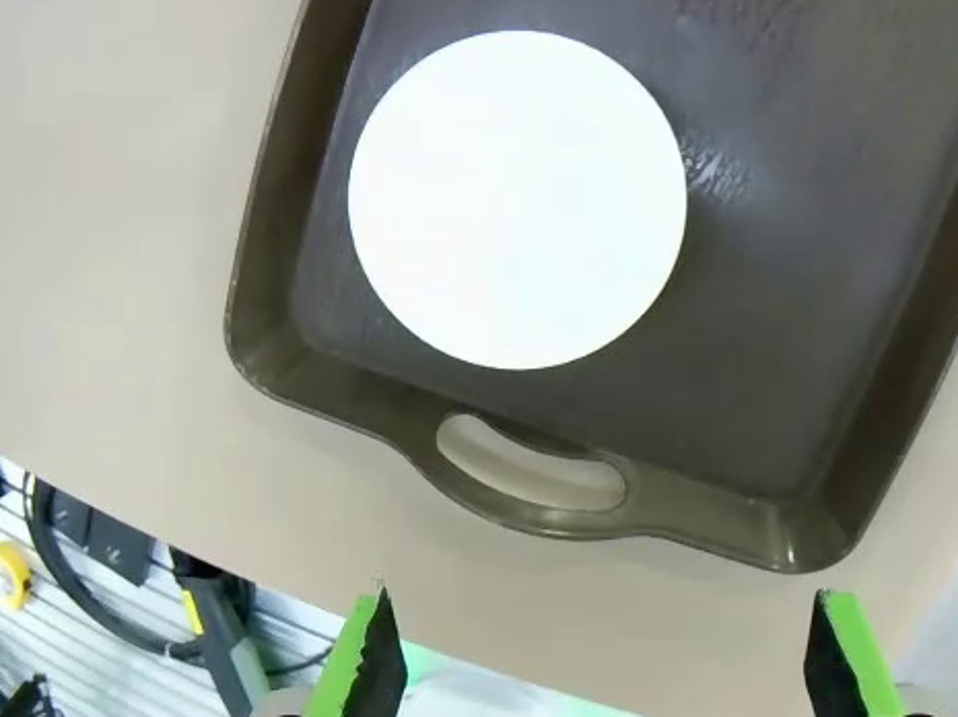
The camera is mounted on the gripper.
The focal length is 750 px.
From the camera's point of view, which is nearer: the bowl seen at (518, 198) or the tray seen at (895, 205)?
Answer: the bowl
Can the hand, opened 27 centimetres, get around the bowl seen at (518, 198)? Yes or no?
Answer: yes
